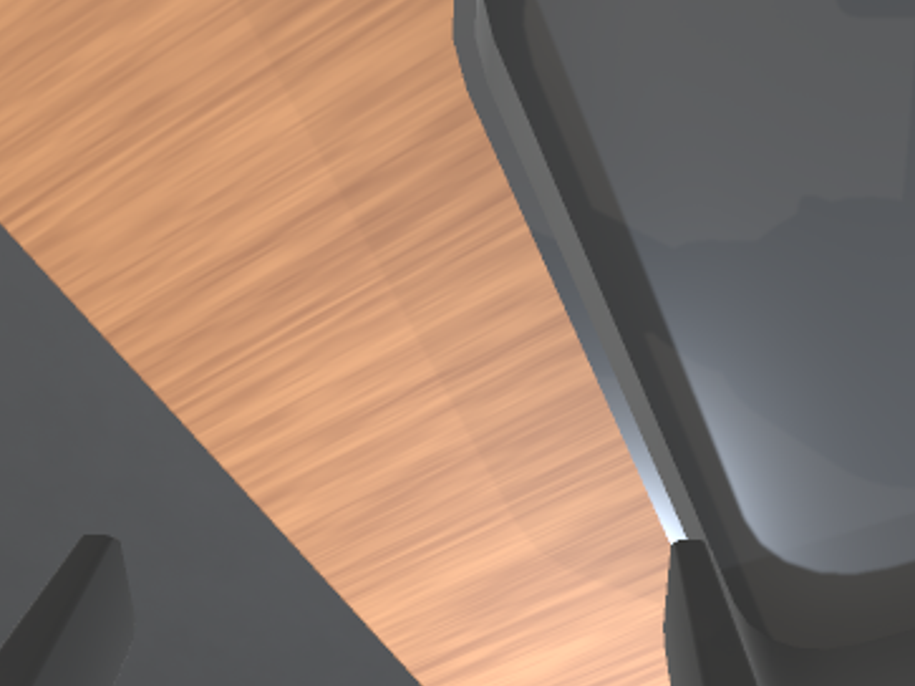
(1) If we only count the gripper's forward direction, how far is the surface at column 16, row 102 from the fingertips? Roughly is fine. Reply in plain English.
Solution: About 20 centimeters along the axis.
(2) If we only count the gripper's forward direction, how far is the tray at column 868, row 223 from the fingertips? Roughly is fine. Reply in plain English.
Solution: About 20 centimeters along the axis.
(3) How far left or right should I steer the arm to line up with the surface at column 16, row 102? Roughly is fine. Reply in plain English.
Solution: 13 centimeters to the left to line up with the surface at column 16, row 102.
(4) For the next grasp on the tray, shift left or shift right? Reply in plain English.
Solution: The answer is right.
